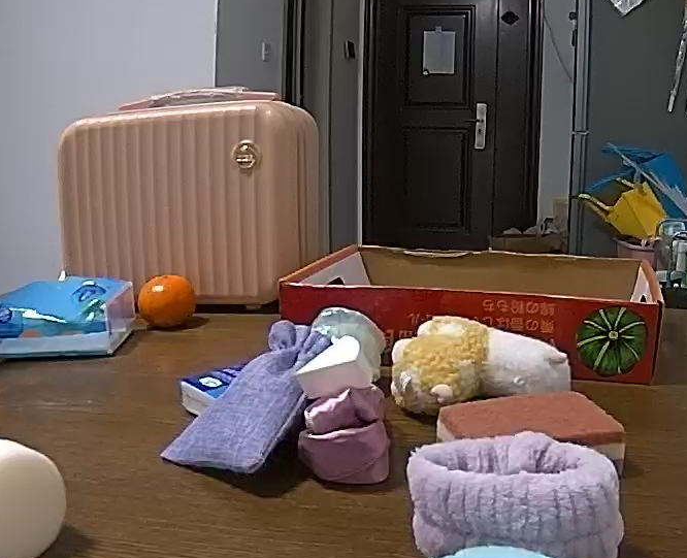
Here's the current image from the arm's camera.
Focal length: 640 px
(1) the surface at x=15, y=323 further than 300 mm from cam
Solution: yes
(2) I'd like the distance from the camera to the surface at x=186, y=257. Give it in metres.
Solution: 0.653 m.
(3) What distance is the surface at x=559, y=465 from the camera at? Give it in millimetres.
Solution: I'd estimate 219 mm.
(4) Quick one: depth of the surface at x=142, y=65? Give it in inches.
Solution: Roughly 86.0 in.
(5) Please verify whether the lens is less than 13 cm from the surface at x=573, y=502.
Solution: no
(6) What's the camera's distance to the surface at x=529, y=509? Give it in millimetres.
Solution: Somewhere near 206 mm.
